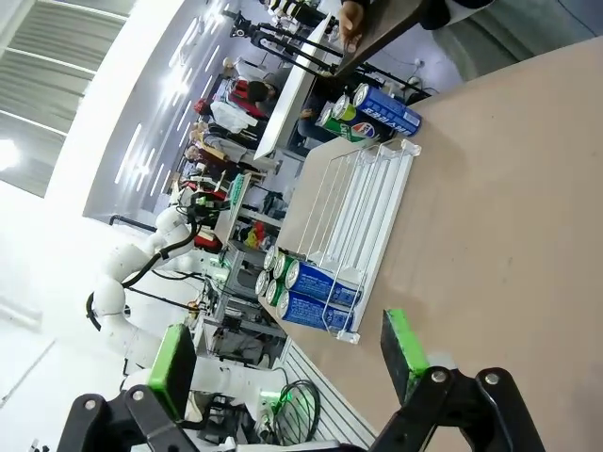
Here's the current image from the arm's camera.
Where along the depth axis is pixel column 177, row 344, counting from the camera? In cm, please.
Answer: 11.6 cm
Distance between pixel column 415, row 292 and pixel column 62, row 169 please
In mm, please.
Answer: 4942 mm
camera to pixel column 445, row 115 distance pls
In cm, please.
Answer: 55.8 cm
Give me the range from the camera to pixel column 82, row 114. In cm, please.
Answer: 385.4 cm
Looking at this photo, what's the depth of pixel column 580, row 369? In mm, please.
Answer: 224 mm
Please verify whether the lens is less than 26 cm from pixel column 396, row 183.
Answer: no
